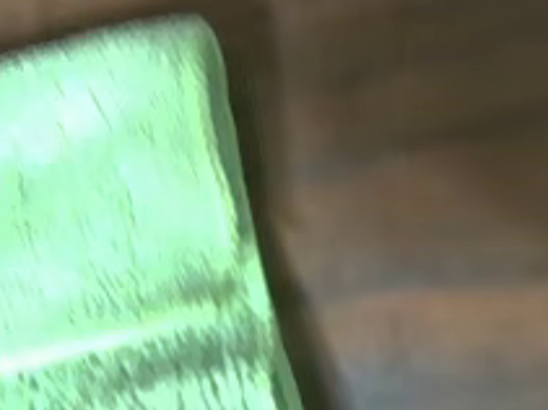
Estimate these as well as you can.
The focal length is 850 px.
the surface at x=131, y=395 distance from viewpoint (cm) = 17.0
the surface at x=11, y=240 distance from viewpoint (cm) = 17.6
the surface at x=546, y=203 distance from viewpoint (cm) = 16.4
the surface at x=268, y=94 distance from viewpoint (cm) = 17.8
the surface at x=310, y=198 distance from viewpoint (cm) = 17.6
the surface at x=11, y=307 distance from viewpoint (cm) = 17.6
